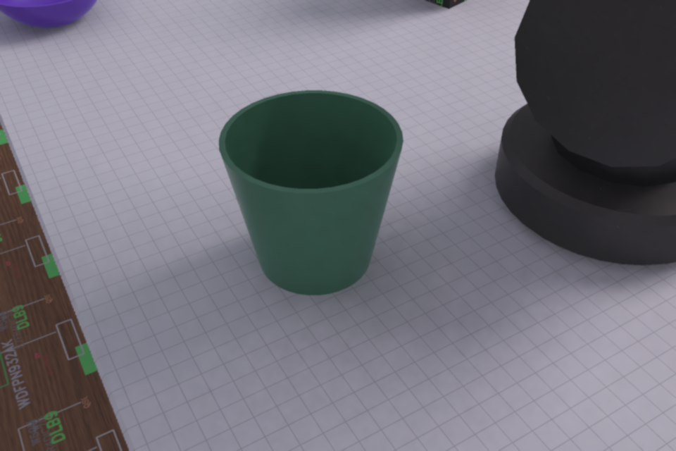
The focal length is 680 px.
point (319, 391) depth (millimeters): 309
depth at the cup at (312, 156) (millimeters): 376
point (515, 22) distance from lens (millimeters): 602
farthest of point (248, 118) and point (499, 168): point (499, 168)
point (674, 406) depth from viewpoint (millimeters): 303
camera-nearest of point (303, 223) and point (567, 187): point (303, 223)
